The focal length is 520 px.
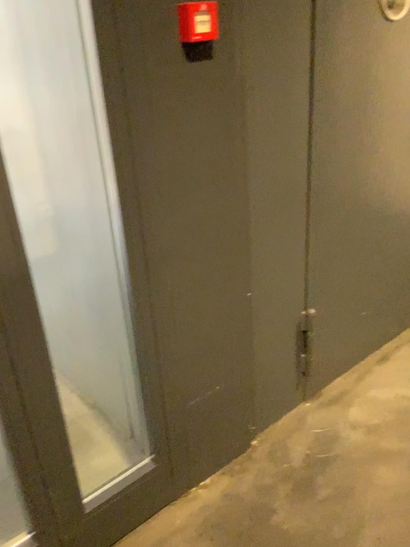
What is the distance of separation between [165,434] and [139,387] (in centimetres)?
24

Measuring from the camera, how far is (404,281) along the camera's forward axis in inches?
104

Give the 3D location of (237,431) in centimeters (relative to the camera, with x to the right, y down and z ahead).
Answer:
(12, 60, 199)

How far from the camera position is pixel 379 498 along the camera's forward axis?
179 centimetres

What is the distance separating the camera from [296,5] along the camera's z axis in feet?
5.13

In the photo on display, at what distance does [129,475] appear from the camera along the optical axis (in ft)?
5.55

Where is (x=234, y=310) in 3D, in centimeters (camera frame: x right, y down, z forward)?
(10, 13, 179)

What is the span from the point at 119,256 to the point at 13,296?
30 centimetres

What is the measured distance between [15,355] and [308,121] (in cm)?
119

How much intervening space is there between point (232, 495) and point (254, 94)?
1342 millimetres

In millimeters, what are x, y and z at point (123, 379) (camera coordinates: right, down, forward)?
(-284, 373, 1838)

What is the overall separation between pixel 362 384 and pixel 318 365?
0.24m

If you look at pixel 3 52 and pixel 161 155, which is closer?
pixel 161 155

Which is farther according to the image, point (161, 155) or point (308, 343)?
point (308, 343)

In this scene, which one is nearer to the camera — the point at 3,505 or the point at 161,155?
the point at 161,155

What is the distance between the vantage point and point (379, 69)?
1.97 m

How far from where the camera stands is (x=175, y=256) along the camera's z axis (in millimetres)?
1511

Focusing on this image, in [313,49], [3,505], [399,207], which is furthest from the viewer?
[399,207]

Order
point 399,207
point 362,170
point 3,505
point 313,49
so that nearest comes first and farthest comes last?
point 313,49
point 3,505
point 362,170
point 399,207

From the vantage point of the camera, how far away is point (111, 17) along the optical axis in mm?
1166

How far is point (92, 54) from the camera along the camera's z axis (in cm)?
116

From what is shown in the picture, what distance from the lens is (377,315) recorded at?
8.36ft

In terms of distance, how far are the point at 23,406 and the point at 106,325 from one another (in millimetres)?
568
